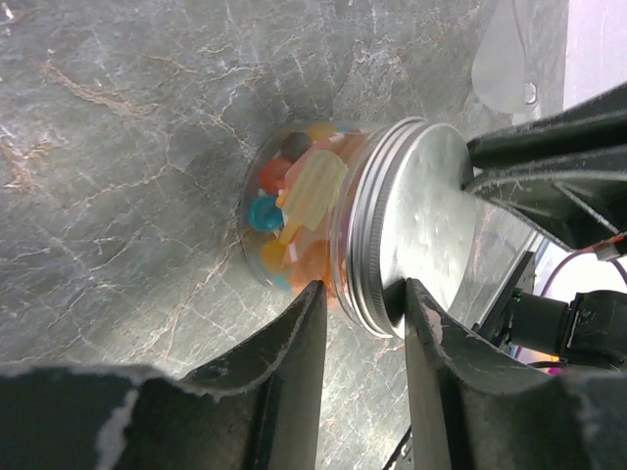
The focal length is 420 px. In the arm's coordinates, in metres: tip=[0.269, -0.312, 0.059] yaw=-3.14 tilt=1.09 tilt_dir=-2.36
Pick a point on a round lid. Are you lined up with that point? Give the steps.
Round lid: at (412, 244)
Spot straight below the gripper: (262, 265)
Offset right in the picture ≈ 0.008 m
Offset up in the picture ≈ 0.016 m
Picture right, in the arm's axes = (cos(yaw), sin(yaw)) = (cos(-3.14), sin(-3.14)) = (-1.000, -0.002)
Picture up, in the arm's axes = (-sin(yaw), cos(yaw)) = (0.002, -1.000)
Move = offset right · picture right + offset up · picture up = 0.008 · (-1.000, -0.002) + 0.016 · (0.002, -1.000) = (-0.008, -0.016) m
Goal = tip + move = (0.269, -0.312) + (-0.008, -0.016) = (0.261, -0.328) m
Length of the move = √((-0.008)² + (-0.016)²) = 0.018 m
Lined up (within 0.02 m)? 0.018 < 0.02, so yes
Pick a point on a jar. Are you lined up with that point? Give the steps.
Jar: at (358, 210)
Spot straight below the gripper: (262, 265)
Offset right in the picture ≈ -0.010 m (as if seen from straight overhead; perspective puts the point's pixel right of the landing spot)
Offset up in the picture ≈ 0.029 m
Picture right, in the arm's axes = (cos(yaw), sin(yaw)) = (cos(-3.14), sin(-3.14)) = (-1.000, -0.002)
Picture up, in the arm's axes = (-sin(yaw), cos(yaw)) = (0.002, -1.000)
Move = offset right · picture right + offset up · picture up = -0.010 · (-1.000, -0.002) + 0.029 · (0.002, -1.000) = (0.010, -0.029) m
Goal = tip + move = (0.269, -0.312) + (0.010, -0.029) = (0.279, -0.341) m
Length of the move = √(0.010² + (-0.029)²) = 0.031 m
Lined up (within 0.02 m)? 0.031 ≥ 0.02, so no
